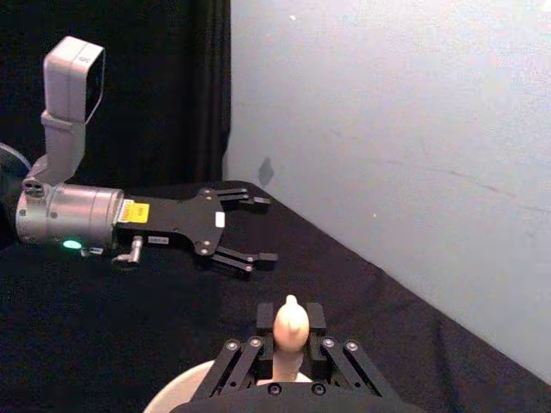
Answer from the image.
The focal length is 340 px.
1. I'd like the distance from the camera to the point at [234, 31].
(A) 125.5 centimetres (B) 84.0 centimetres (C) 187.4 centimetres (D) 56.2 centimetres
(B)
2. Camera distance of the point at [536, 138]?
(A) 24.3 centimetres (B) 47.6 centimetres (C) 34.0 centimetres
(C)
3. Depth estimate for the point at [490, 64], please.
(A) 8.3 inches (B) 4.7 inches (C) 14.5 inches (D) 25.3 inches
(C)
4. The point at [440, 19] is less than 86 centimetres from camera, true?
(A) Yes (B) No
(A)
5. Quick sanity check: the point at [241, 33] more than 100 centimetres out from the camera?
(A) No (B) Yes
(A)
